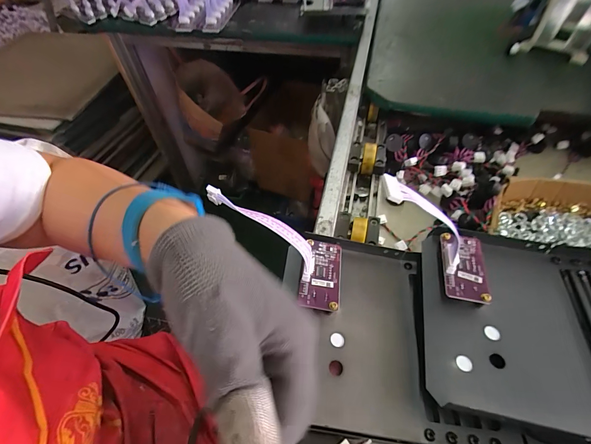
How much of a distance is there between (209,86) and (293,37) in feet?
1.56

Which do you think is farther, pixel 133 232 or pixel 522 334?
pixel 522 334

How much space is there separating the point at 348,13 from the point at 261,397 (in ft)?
2.44

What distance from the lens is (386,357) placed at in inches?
9.54

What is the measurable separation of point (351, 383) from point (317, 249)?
0.360 ft

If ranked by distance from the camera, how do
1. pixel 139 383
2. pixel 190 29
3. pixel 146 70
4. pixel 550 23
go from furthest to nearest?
pixel 146 70
pixel 190 29
pixel 550 23
pixel 139 383

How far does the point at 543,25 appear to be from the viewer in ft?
1.76

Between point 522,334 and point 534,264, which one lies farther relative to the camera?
point 534,264

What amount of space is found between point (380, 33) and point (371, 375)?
62.5 cm

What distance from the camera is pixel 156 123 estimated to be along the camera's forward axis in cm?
106.9

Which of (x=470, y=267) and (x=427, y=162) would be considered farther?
(x=427, y=162)

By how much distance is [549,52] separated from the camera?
54.7cm

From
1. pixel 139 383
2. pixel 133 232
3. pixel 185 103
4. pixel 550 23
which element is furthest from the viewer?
pixel 185 103

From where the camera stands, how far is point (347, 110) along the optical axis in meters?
0.49

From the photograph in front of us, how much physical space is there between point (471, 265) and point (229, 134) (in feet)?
3.48

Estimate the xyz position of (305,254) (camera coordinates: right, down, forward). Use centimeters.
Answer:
(0.8, 2.6, 24.6)

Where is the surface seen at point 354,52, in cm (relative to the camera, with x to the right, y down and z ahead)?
(12.5, -35.8, 65.9)

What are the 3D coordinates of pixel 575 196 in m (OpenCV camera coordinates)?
(0.376, -0.034, 0.419)

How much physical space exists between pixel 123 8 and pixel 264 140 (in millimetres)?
517

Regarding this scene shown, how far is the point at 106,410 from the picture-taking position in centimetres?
26.7

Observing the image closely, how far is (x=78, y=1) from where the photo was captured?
31.11 inches

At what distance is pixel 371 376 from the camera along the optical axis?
23.2 cm

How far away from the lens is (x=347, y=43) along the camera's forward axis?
66.3cm
